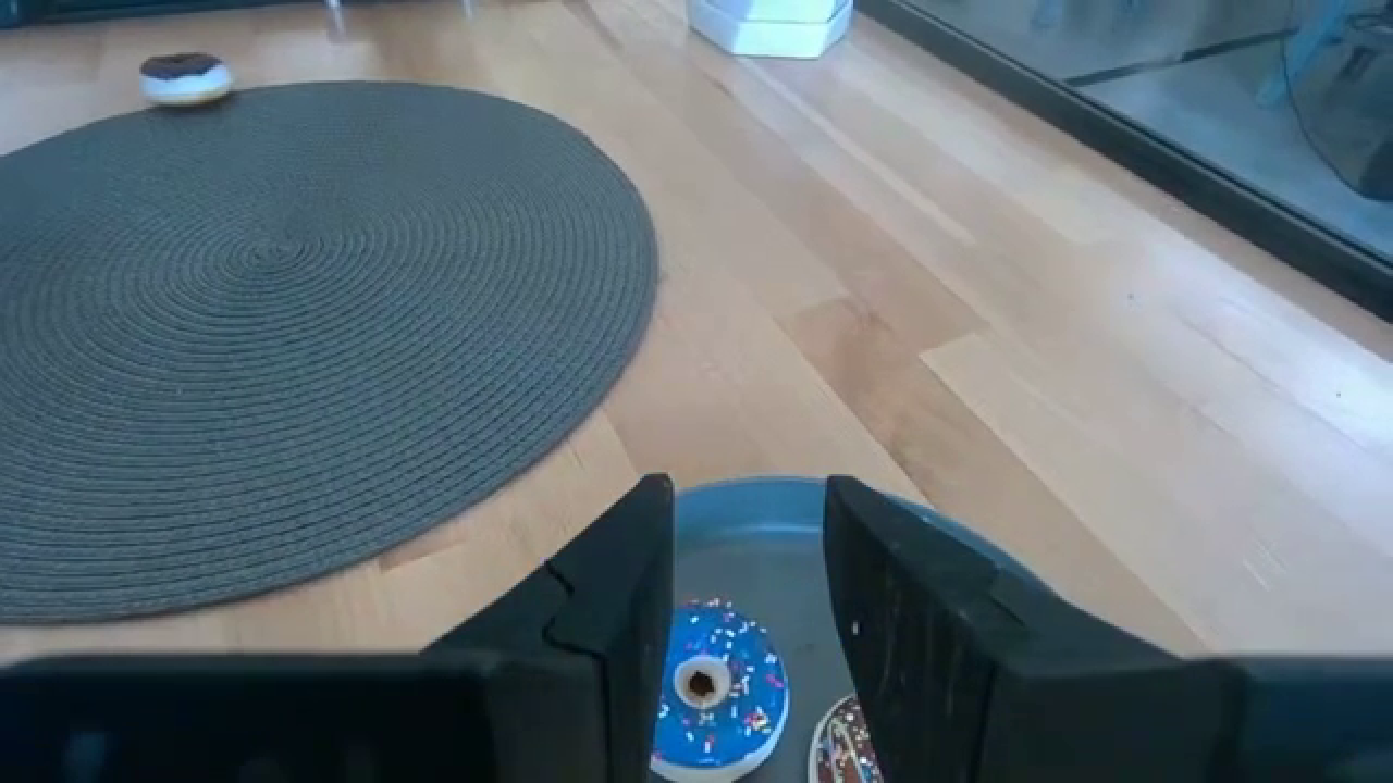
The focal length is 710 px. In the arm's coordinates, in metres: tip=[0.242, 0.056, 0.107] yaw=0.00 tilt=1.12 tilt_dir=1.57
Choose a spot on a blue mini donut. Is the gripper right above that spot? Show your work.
Blue mini donut: pixel (723, 707)
Going straight down, the gripper lands at: (732, 737)
Error right in the image ≈ -0.002 m
Error up in the image ≈ 0.007 m
Image right, in the arm's axes = (cos(yaw), sin(yaw)) = (cos(0.00), sin(0.00)) = (1.000, 0.000)
Image up, in the arm's axes = (-sin(yaw), cos(yaw)) = (0.000, 1.000)
Move = error right * image right + error up * image up = -0.002 * (1.000, 0.000) + 0.007 * (0.000, 1.000) = (-0.002, 0.007) m
Goal = tip + move = (0.242, 0.056) + (-0.002, 0.007) = (0.240, 0.063) m
Length of the move = sqrt((-0.002)^2 + 0.007^2) = 0.007 m
Lined up (within 0.02 m)? 0.007 < 0.02, so yes
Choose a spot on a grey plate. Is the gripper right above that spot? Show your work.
Grey plate: pixel (752, 518)
Going straight down, the gripper lands at: (732, 737)
Error right in the image ≈ 0.009 m
Error up in the image ≈ 0.073 m
Image right, in the arm's axes = (cos(yaw), sin(yaw)) = (cos(0.00), sin(0.00)) = (1.000, 0.000)
Image up, in the arm's axes = (-sin(yaw), cos(yaw)) = (0.000, 1.000)
Move = error right * image right + error up * image up = 0.009 * (1.000, 0.000) + 0.073 * (0.000, 1.000) = (0.009, 0.073) m
Goal = tip + move = (0.242, 0.056) + (0.009, 0.073) = (0.251, 0.129) m
Length of the move = sqrt(0.009^2 + 0.073^2) = 0.074 m
Lined up (within 0.02 m)? 0.074 >= 0.02, so no
